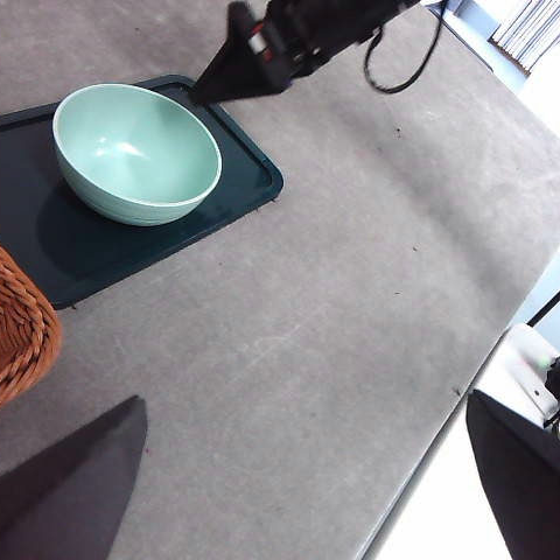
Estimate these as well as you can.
27 centimetres of clearance, enough for the bowl at (x=140, y=160)?
[a] Yes
[b] No
[a]

